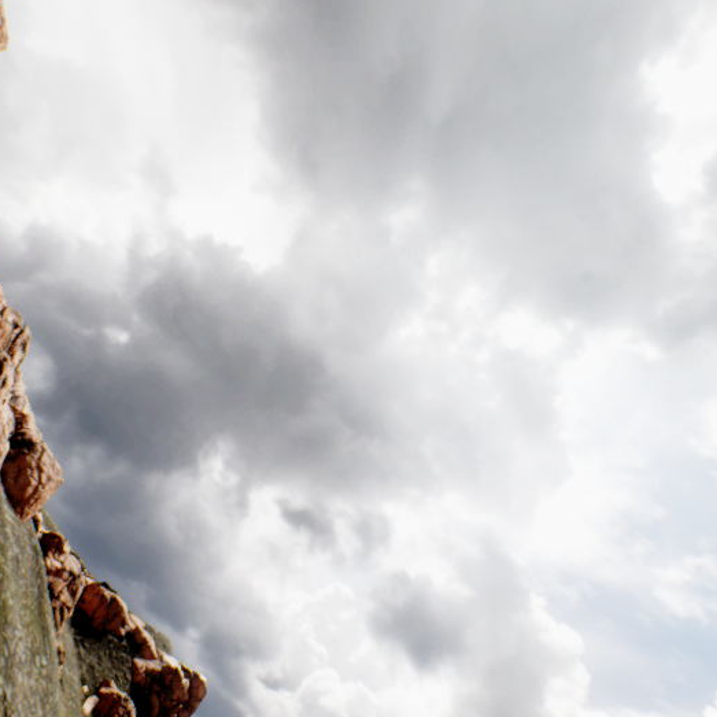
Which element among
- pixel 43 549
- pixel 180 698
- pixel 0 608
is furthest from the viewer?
pixel 180 698

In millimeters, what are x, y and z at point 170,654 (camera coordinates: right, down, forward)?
(-29693, 46000, 71348)

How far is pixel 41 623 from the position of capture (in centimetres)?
4323

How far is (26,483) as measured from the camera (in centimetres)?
4787

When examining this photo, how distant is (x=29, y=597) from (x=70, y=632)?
68.5 feet

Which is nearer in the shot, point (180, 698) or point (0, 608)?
point (0, 608)

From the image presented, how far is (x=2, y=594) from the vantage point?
1468 inches

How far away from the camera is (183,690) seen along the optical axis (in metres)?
67.0

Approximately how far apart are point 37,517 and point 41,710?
23.5 metres

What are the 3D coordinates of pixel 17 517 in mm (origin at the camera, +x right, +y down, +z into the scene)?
(-35736, 16272, 46336)

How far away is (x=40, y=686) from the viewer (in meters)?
39.4

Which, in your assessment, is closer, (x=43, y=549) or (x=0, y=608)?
(x=0, y=608)

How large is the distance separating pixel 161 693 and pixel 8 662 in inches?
1478

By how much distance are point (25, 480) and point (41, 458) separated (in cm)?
339

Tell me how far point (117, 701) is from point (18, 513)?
27555mm

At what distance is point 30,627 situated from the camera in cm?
4073

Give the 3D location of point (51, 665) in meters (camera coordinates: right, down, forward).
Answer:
(-29.20, 28.78, 42.93)

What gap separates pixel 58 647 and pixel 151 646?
74.7 feet

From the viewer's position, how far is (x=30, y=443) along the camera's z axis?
50.2m

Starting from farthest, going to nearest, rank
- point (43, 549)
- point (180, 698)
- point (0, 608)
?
point (180, 698) > point (43, 549) > point (0, 608)

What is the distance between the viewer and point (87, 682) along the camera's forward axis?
5524cm

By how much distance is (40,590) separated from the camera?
45.4 metres
